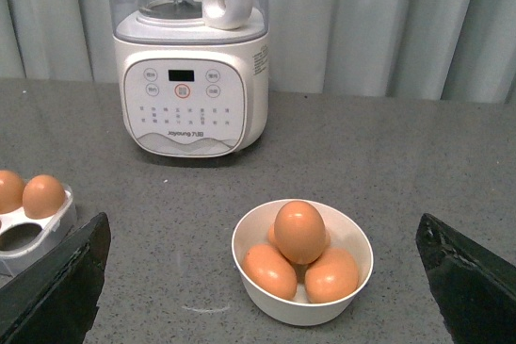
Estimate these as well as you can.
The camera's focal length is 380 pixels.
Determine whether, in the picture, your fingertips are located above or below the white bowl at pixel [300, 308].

above

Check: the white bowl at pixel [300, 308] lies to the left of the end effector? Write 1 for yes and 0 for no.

0

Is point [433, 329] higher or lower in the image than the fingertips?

lower

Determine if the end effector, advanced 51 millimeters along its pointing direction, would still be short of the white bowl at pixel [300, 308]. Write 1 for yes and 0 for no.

1

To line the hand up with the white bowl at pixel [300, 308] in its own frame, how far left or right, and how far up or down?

right: 48 millimeters; down: 180 millimeters

